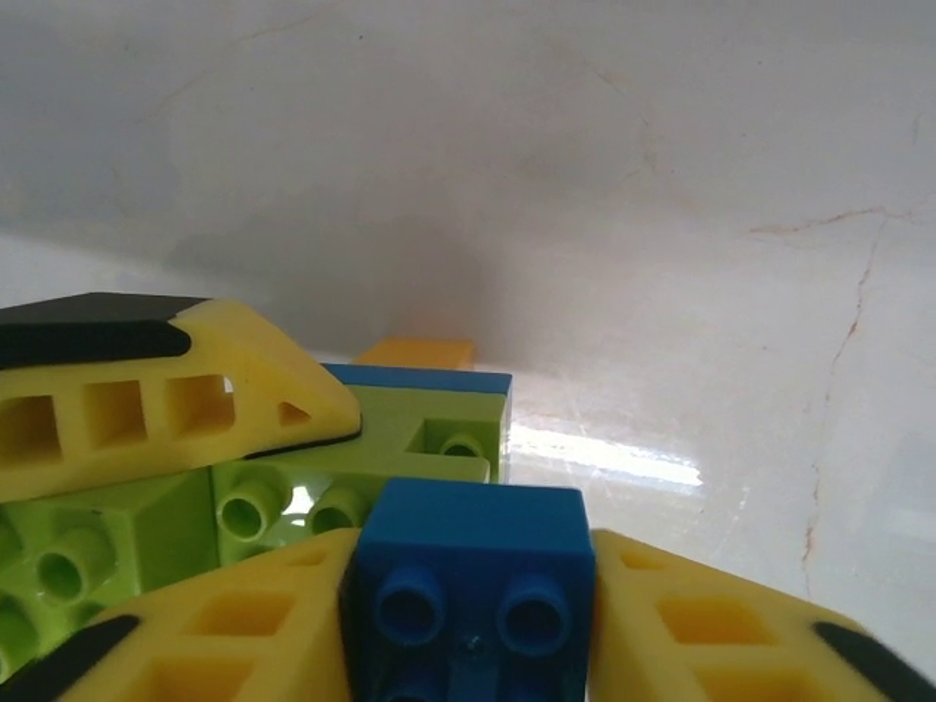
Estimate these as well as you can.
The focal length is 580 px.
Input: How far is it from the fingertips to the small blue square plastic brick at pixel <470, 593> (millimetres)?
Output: 20 millimetres
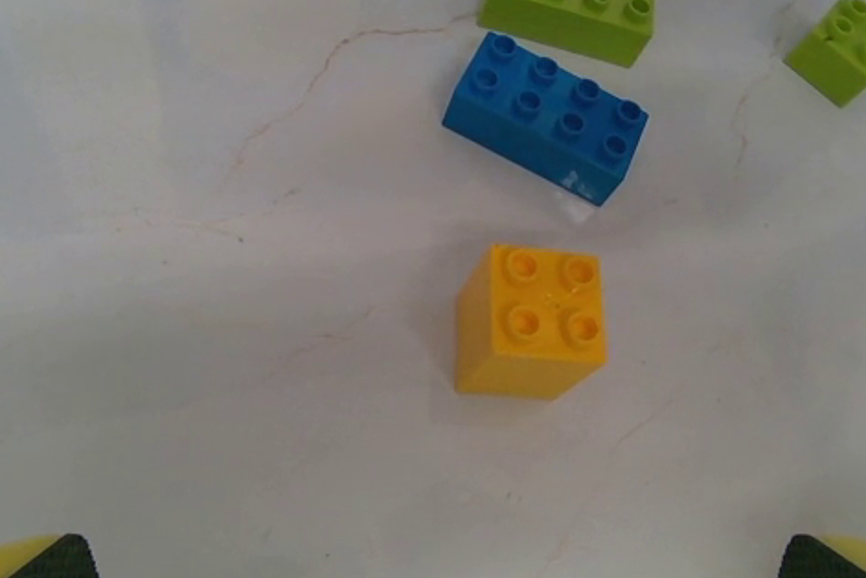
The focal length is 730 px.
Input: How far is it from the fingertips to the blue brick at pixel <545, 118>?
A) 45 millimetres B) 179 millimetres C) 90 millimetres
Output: B) 179 millimetres
